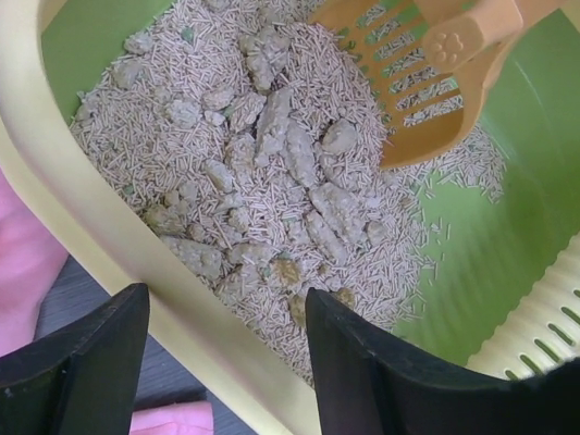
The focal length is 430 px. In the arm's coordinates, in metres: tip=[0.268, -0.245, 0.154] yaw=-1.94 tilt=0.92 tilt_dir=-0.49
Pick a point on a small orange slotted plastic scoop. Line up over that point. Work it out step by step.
Small orange slotted plastic scoop: pixel (474, 21)
Going straight down, the gripper lands at: (226, 294)
Error right in the picture ~ 0.090 m
Error up in the picture ~ 0.101 m
Picture right, in the arm's axes = (cos(yaw), sin(yaw)) = (cos(-1.94), sin(-1.94)) = (-0.361, -0.933)
Picture up, in the arm's axes = (-sin(yaw), cos(yaw)) = (0.933, -0.361)
Move = error right * picture right + error up * picture up = 0.090 * (-0.361, -0.933) + 0.101 * (0.933, -0.361) = (0.062, -0.120) m
Target = tip + move = (0.268, -0.245) + (0.062, -0.120) = (0.330, -0.365) m
Length of the move = sqrt(0.062**2 + (-0.120)**2) = 0.135 m
Lined up before moving (within 0.02 m)? 0.135 >= 0.02, so no
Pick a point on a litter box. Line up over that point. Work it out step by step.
Litter box: pixel (501, 246)
Going straight down, the gripper lands at: (226, 294)
Error right in the picture ~ 0.224 m
Error up in the picture ~ 0.023 m
Picture right, in the arm's axes = (cos(yaw), sin(yaw)) = (cos(-1.94), sin(-1.94)) = (-0.361, -0.933)
Picture up, in the arm's axes = (-sin(yaw), cos(yaw)) = (0.933, -0.361)
Move = error right * picture right + error up * picture up = 0.224 * (-0.361, -0.933) + 0.023 * (0.933, -0.361) = (-0.059, -0.217) m
Target = tip + move = (0.268, -0.245) + (-0.059, -0.217) = (0.209, -0.462) m
Length of the move = sqrt((-0.059)**2 + (-0.217)**2) = 0.225 m
Lined up before moving (within 0.02 m)? 0.225 >= 0.02, so no
